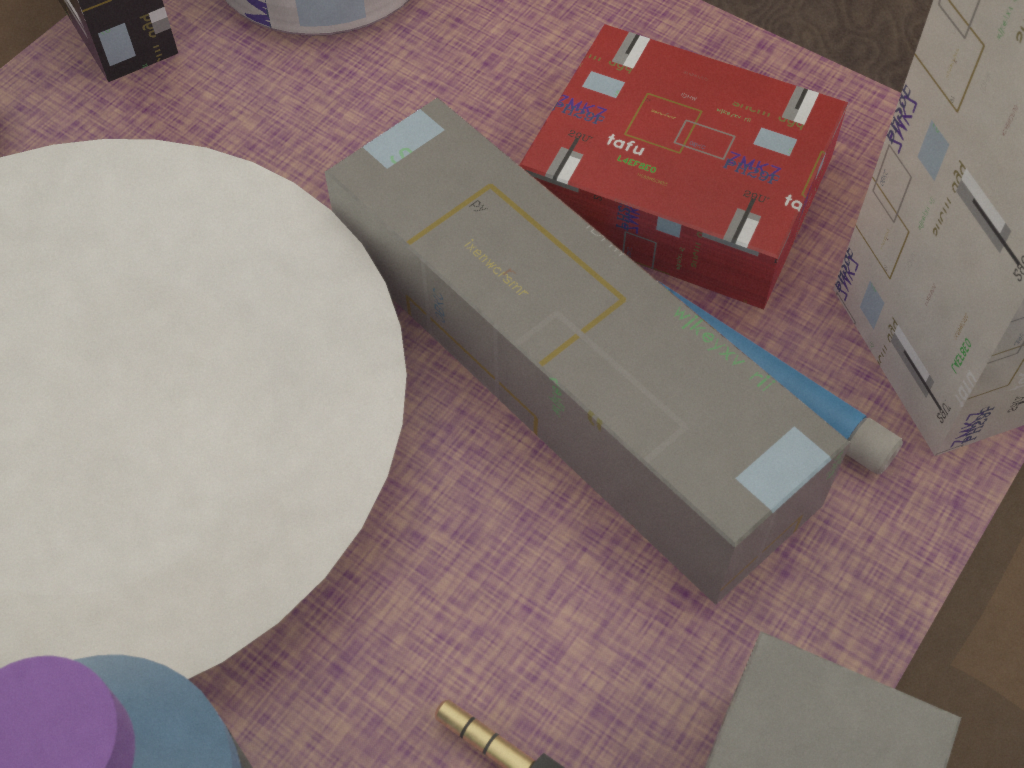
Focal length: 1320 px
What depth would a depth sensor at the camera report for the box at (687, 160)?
16.6 in
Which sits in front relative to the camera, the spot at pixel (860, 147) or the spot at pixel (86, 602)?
the spot at pixel (86, 602)
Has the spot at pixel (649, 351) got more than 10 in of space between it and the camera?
yes
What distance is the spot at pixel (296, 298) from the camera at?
16.4 in
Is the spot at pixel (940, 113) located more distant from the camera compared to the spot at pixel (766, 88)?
no
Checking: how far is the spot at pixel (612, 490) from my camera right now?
15.0 in
